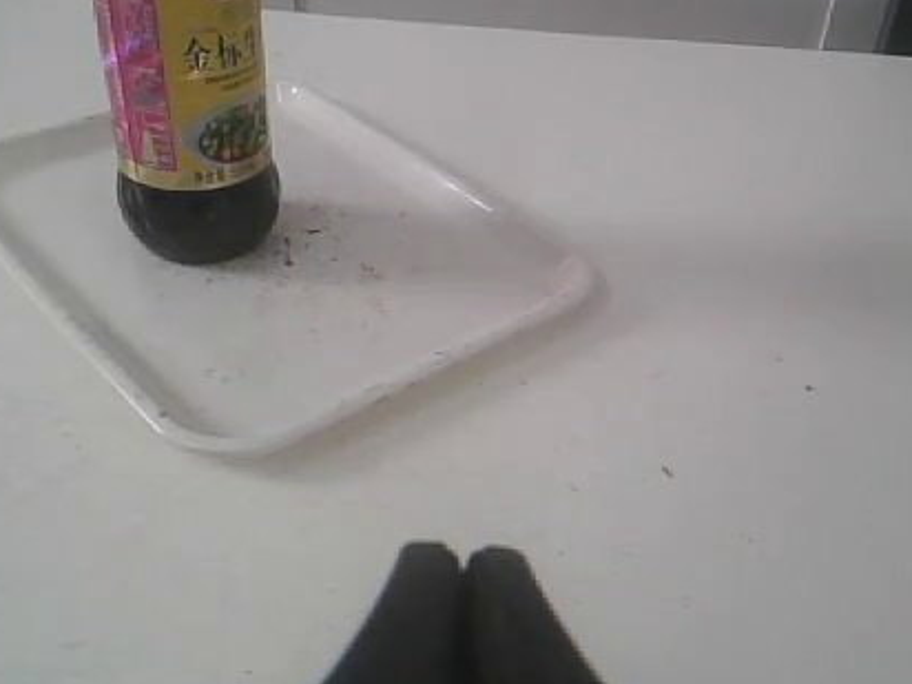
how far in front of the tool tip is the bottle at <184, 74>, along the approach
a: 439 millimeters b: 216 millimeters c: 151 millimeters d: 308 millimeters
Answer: d
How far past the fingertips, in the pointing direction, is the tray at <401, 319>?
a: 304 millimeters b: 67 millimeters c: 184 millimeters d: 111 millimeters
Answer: a
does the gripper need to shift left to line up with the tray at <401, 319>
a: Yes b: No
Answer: a
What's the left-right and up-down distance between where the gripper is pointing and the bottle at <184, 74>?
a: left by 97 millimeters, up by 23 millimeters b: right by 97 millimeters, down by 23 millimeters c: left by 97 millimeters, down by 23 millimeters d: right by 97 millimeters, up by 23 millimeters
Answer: a
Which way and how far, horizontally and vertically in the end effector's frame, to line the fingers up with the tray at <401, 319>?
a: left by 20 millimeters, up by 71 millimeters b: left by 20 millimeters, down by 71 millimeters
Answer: b
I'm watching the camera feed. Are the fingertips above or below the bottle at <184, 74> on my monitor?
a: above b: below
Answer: b
